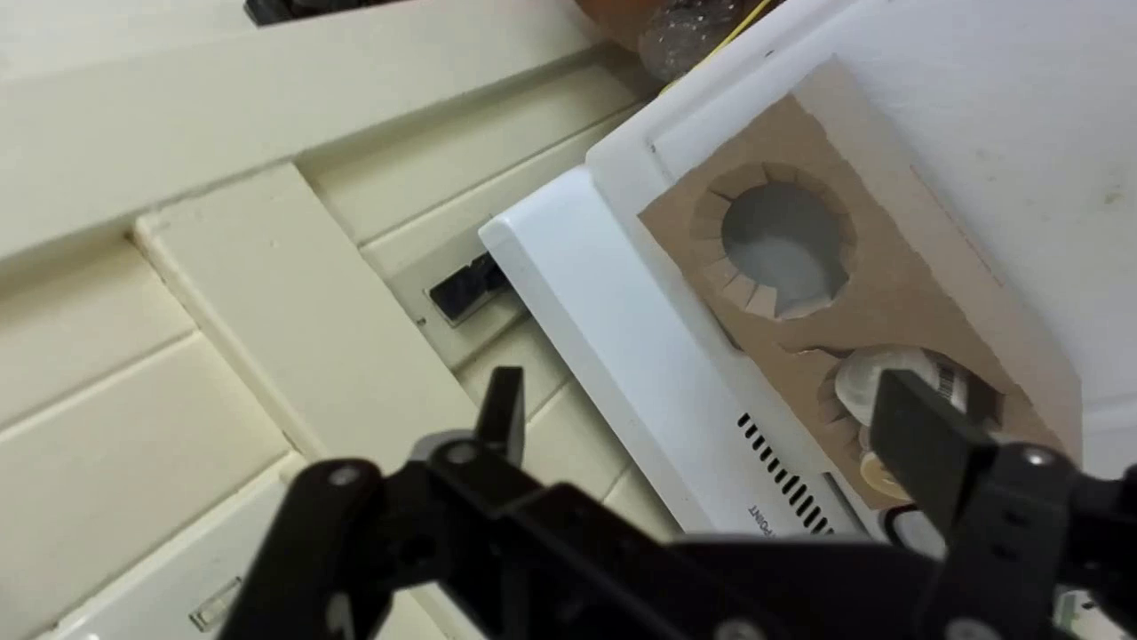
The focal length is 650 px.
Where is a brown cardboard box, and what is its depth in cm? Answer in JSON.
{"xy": [926, 296], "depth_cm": 29.0}
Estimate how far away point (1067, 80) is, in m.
0.289
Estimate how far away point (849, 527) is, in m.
0.512
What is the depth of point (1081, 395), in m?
0.352
